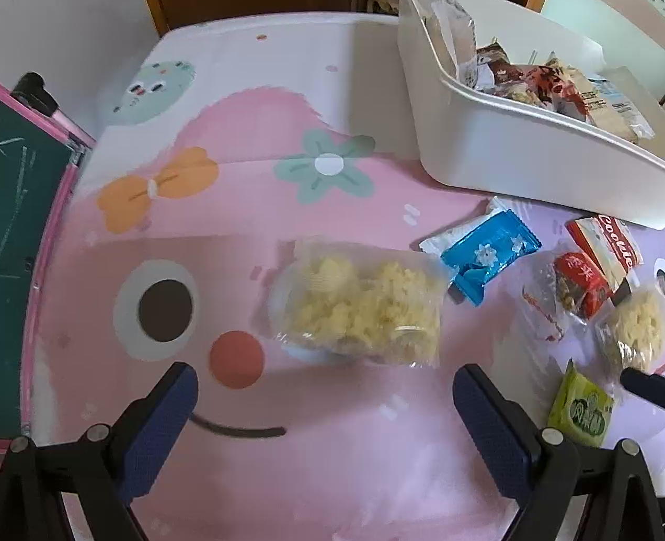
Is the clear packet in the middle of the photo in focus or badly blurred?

It is reasonably in focus, with its lumpy contents easy to make out.

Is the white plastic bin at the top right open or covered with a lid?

The white bin is open, with no lid over it.

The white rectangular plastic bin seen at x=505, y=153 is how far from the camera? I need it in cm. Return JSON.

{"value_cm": 16.5}

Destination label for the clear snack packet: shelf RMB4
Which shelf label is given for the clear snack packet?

Shelf RMB4

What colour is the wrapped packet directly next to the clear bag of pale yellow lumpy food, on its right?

Blue and white

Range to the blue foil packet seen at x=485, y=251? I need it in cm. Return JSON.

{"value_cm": 18.0}

